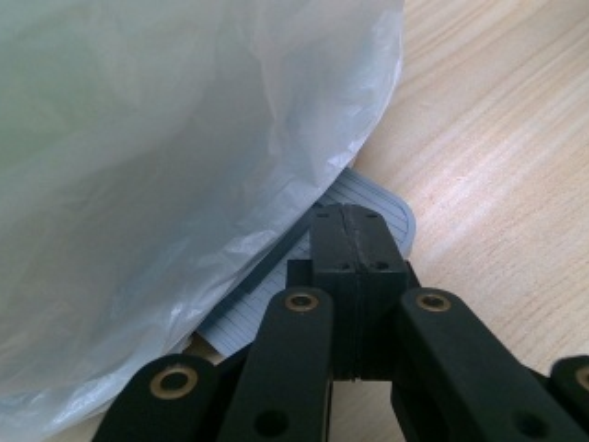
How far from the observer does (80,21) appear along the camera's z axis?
0.136 feet

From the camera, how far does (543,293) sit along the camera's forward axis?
10.7 cm

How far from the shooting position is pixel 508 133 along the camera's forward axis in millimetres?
142

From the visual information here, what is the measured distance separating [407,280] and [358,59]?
56 millimetres

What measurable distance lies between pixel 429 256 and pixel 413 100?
7.4cm

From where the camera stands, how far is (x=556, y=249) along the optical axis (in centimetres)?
11.3

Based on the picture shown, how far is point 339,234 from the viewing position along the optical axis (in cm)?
8.9

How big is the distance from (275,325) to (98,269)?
0.03 meters

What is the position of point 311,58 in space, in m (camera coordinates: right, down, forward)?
(0.004, -0.036, 0.088)

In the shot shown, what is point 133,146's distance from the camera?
5.9 centimetres

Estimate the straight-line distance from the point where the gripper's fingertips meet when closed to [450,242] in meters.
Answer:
0.04

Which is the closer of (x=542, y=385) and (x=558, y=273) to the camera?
(x=542, y=385)

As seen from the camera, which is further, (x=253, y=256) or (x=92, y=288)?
(x=253, y=256)

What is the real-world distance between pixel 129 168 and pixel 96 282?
24 millimetres

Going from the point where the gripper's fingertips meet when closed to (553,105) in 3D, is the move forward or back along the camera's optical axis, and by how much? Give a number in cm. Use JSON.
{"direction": "forward", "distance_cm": 3.1}

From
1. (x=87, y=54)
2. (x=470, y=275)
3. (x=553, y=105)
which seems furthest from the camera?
(x=553, y=105)

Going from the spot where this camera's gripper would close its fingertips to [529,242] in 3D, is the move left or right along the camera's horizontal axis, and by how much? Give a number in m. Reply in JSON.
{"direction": "right", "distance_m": 0.056}

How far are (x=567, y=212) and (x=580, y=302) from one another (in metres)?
0.03

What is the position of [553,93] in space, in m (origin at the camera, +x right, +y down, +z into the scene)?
(0.099, -0.049, 0.147)

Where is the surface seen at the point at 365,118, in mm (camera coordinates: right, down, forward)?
(18, -26, 102)

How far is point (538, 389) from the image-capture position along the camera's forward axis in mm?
47

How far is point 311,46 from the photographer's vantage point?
0.09 metres

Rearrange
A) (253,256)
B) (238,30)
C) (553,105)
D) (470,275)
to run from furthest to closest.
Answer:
(553,105) > (470,275) > (253,256) > (238,30)

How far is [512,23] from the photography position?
177 millimetres

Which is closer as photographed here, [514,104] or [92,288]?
[92,288]

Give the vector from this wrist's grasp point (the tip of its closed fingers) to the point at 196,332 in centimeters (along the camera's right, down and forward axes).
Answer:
(-4.2, 2.4, 0.0)

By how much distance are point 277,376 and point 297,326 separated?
11 millimetres
